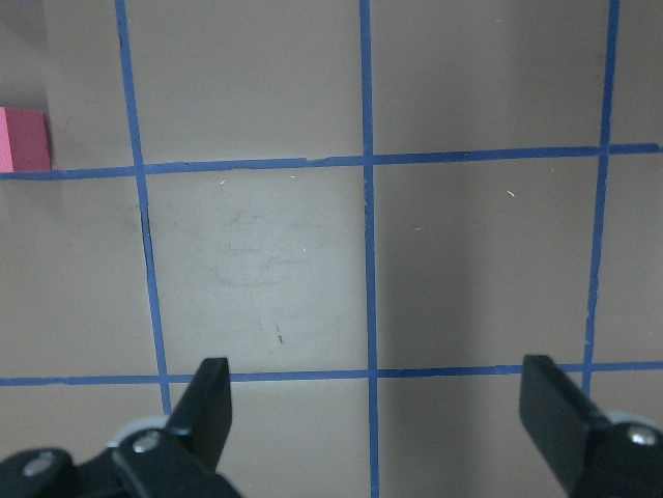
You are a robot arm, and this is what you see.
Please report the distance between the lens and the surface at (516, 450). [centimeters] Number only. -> 56.0
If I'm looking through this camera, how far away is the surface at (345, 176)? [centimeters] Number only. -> 50.1
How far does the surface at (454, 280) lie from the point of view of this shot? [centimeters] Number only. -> 52.1
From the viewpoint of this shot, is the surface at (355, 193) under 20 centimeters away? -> no
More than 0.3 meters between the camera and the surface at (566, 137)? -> yes
